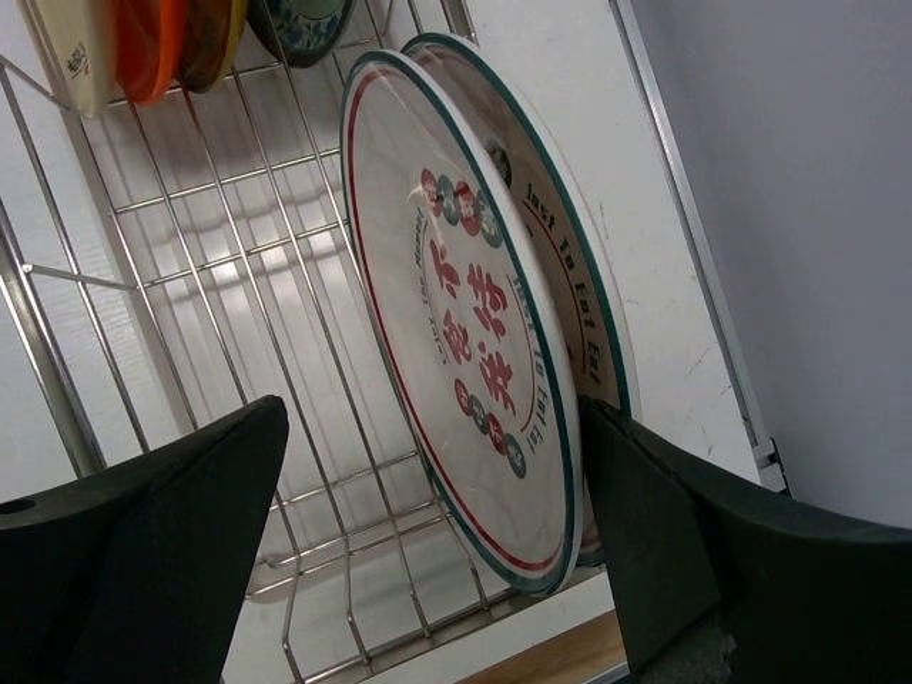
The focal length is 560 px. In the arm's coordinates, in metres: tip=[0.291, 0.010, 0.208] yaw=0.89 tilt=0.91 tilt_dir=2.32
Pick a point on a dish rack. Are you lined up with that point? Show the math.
Dish rack: at (201, 260)
Going straight down, the gripper lands at: (392, 384)
Offset right in the picture: about -0.106 m
Offset up in the picture: about 0.069 m
Picture right, in the arm's axes = (cos(yaw), sin(yaw)) = (cos(0.89), sin(0.89)) = (0.629, 0.777)
Picture up, in the arm's axes = (-sin(yaw), cos(yaw)) = (-0.777, 0.629)
Move = offset right * picture right + offset up * picture up = -0.106 * (0.629, 0.777) + 0.069 * (-0.777, 0.629) = (-0.120, -0.039) m
New position = tip + move = (0.291, 0.010) + (-0.120, -0.039) = (0.171, -0.029) m
Length of the move = sqrt((-0.120)^2 + (-0.039)^2) = 0.126 m
Lined up (within 0.02 m)? 0.126 >= 0.02, so no
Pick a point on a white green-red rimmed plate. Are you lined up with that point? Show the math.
White green-red rimmed plate: at (466, 321)
Going straight down, the gripper lands at: (392, 384)
Offset right in the picture: about 0.023 m
Offset up in the picture: about 0.029 m
Picture right, in the arm's axes = (cos(yaw), sin(yaw)) = (cos(0.89), sin(0.89)) = (0.629, 0.777)
Picture up, in the arm's axes = (-sin(yaw), cos(yaw)) = (-0.777, 0.629)
Move = offset right * picture right + offset up * picture up = 0.023 * (0.629, 0.777) + 0.029 * (-0.777, 0.629) = (-0.008, 0.036) m
New position = tip + move = (0.291, 0.010) + (-0.008, 0.036) = (0.283, 0.046) m
Length of the move = sqrt((-0.008)^2 + 0.036^2) = 0.037 m
Lined up (within 0.02 m)? 0.037 >= 0.02, so no
